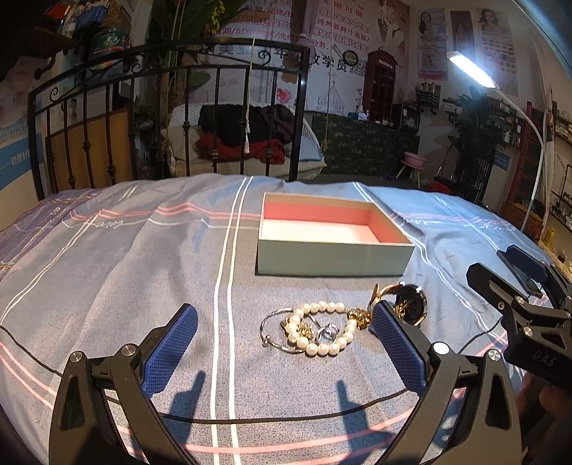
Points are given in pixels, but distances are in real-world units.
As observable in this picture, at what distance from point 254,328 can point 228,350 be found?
0.033 meters

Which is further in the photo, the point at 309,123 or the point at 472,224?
the point at 309,123

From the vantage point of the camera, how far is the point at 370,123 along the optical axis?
7.694 ft

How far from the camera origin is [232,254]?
283mm

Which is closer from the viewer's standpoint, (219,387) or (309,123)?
(219,387)

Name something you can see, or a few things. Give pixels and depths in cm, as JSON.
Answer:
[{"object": "bedspread", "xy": [107, 279], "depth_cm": 19.5}]

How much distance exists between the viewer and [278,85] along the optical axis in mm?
2129

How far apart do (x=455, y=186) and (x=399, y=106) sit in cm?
170.4

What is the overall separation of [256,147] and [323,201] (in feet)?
3.859

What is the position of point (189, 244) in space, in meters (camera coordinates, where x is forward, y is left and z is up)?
(0.275, 0.128, -0.004)

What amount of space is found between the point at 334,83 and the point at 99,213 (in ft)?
9.838

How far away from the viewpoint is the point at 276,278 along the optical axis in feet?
0.820

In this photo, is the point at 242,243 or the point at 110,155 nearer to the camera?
the point at 242,243

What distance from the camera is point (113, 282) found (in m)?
0.194

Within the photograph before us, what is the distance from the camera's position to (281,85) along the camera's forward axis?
7.033ft

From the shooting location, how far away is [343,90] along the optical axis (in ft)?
7.831

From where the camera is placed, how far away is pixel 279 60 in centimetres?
197.6

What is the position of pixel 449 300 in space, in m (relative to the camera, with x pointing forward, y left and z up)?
(0.216, -0.211, -0.077)
